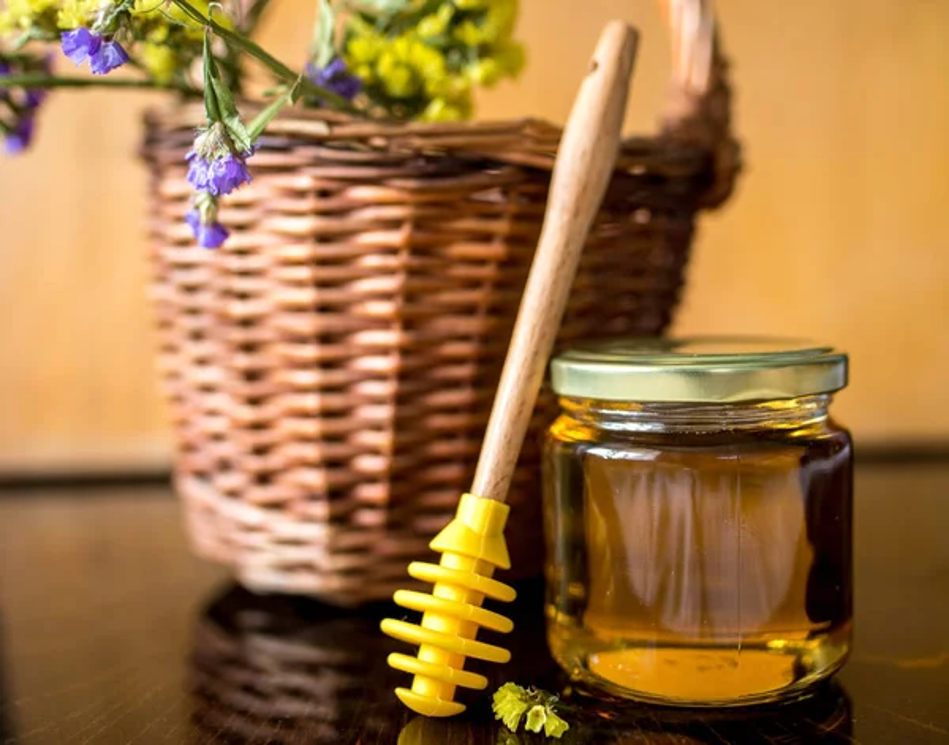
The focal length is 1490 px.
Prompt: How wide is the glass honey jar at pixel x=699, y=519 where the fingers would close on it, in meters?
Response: That'd be about 0.069 m.

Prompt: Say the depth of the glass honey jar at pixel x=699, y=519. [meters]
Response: 0.330 m or so.

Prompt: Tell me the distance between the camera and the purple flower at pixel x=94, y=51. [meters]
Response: The depth is 0.329 m.

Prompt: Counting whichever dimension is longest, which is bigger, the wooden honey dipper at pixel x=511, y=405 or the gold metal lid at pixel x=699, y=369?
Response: It's the wooden honey dipper.

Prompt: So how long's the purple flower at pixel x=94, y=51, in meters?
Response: Approximately 0.015 m.

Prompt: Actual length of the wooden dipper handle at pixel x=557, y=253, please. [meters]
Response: Looks like 0.116 m.

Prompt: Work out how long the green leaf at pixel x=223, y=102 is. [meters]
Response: Estimated 0.028 m.

